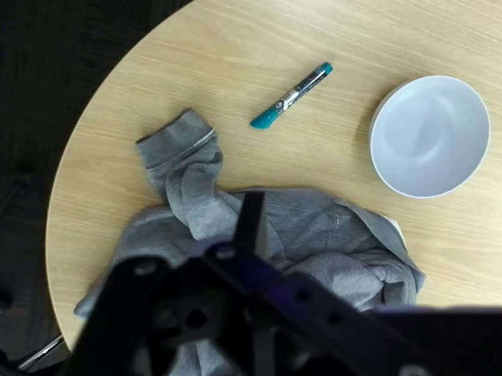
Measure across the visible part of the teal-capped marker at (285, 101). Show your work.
Real size: about 13.1 cm
Edges: (255, 127), (331, 65)
Apparent size = sqrt((331 - 255)^2 + (127 - 65)^2) = 98 px
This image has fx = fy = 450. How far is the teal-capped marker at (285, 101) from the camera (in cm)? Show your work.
Depth = focal length * real size / apparent size = 450 * 13.1 / 98 = 60.2 cm
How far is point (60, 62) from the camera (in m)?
1.201
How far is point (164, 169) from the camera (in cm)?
60.0
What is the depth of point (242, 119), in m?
0.614
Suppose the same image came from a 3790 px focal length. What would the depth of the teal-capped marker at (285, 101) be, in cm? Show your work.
Depth = focal length * real size / apparent size = 3790 * 13.1 / 98 = 506.6 cm
